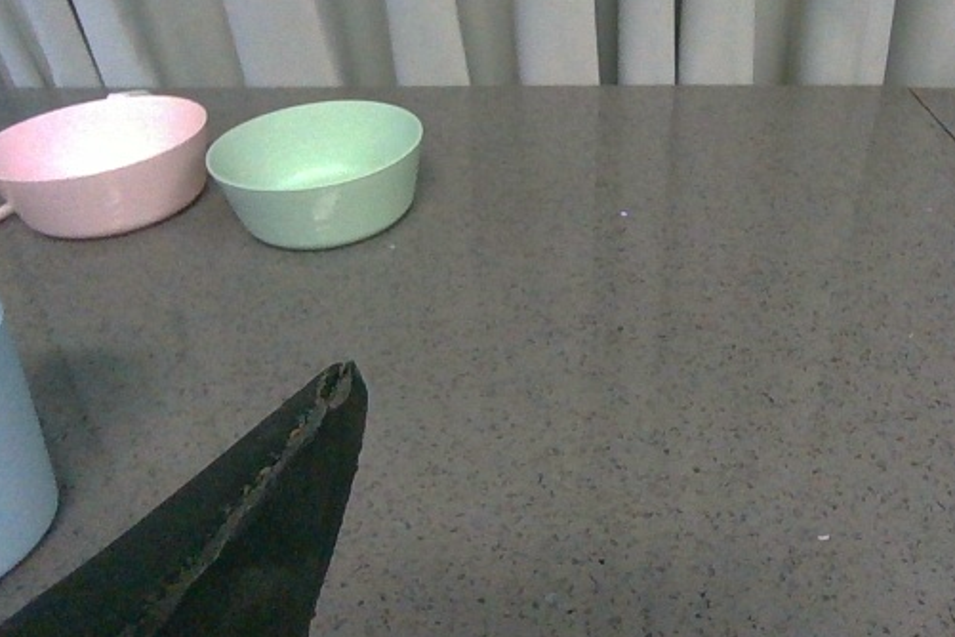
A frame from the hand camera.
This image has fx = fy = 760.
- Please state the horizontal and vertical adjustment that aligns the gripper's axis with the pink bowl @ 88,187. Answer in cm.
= 27.6 to the left, 12.3 down
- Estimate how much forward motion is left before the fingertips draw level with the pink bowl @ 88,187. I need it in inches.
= 10.9
